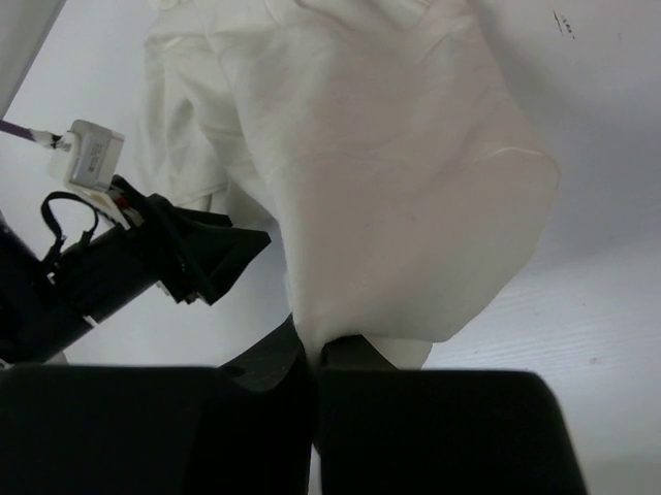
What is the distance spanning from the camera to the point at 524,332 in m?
0.302

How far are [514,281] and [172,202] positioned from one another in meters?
0.371

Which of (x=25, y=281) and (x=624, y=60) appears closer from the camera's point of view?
(x=624, y=60)

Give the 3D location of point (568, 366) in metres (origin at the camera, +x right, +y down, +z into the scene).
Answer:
(0.166, 0.089, 0.291)

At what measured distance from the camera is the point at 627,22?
0.764 feet

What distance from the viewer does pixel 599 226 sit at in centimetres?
26.2

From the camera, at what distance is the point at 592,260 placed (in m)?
0.269

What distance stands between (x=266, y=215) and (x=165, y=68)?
0.602 ft

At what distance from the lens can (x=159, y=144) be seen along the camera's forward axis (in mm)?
463

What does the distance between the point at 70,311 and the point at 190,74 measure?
0.234 m

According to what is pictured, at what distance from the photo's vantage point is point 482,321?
31.6cm

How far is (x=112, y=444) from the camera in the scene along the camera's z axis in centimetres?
3.0

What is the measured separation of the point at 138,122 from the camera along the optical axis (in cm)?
47.0

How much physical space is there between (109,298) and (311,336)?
10.52 inches

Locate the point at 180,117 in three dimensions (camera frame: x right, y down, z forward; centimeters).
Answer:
(-17.1, -13.7, 43.2)

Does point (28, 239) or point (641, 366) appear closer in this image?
point (641, 366)

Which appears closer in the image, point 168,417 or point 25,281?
point 168,417
